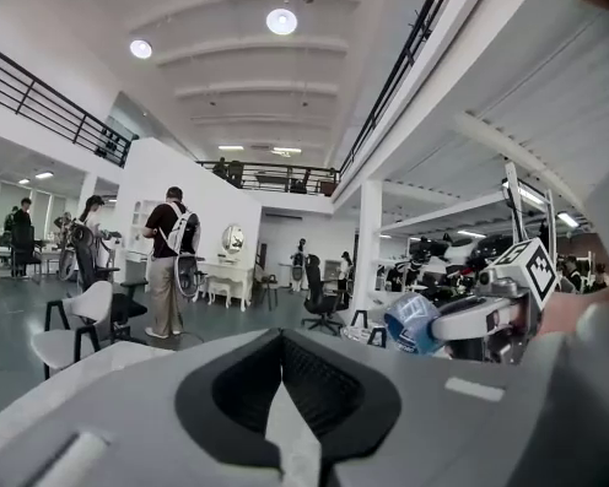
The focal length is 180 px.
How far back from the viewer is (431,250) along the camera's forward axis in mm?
1697

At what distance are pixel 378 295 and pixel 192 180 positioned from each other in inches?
174.56

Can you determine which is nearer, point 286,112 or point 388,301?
point 388,301

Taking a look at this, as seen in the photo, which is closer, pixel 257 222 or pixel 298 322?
pixel 298 322

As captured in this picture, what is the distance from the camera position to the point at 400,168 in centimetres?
288.3

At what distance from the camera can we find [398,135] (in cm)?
186.7

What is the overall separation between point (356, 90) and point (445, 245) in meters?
4.651

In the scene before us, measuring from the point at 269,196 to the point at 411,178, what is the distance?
3.611m

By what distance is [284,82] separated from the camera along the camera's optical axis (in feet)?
15.842

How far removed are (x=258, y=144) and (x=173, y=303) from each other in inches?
320.14

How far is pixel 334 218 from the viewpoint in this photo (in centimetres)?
553.9

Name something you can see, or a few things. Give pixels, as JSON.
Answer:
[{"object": "tape", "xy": [414, 320]}]

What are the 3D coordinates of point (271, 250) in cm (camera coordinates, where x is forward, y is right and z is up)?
(527.8, -93.4, -21.5)

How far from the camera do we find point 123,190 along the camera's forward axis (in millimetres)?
3387

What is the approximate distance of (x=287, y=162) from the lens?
8824 mm

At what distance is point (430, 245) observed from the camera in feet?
5.661

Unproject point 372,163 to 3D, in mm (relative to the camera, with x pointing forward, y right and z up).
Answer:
(2645, 1054, 1201)

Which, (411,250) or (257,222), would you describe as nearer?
(411,250)
